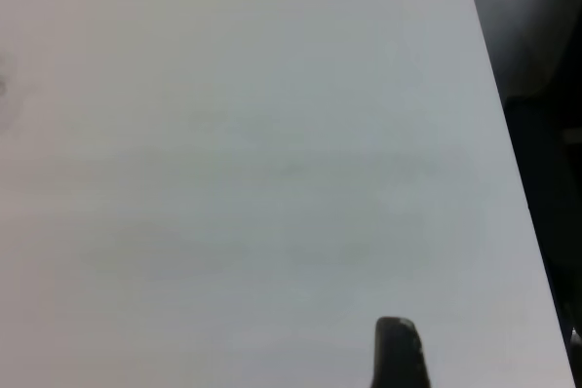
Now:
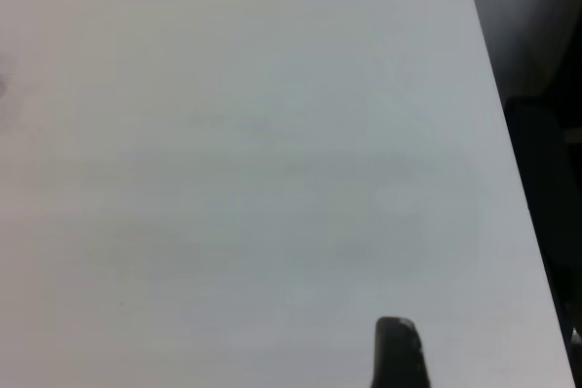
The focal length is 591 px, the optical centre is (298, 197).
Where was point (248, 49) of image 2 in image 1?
[248, 49]
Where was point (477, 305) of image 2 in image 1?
[477, 305]
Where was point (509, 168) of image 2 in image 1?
[509, 168]
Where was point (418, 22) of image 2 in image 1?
[418, 23]
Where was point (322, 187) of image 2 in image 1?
[322, 187]
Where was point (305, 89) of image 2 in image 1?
[305, 89]
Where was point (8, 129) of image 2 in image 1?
[8, 129]
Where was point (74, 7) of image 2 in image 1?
[74, 7]
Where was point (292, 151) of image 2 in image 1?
[293, 151]
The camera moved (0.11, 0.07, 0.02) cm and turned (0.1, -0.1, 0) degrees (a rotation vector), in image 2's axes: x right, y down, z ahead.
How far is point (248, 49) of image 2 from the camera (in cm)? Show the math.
Match in image 1: (248, 49)
Lens distortion: small
Without the rotation = (248, 49) rotated by (-0.1, 0.1, 0) degrees = (249, 50)
Disparity in x = 249 − 248 = 1 px, too small to triangulate
Estimated depth ≈ 62.2 cm
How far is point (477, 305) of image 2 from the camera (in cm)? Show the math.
Match in image 1: (477, 305)
Lens distortion: small
Without the rotation = (477, 305) rotated by (-0.1, 0.1, 0) degrees = (478, 306)
Disparity in x = 478 − 477 = 1 px, too small to triangulate
Estimated depth ≈ 48.8 cm
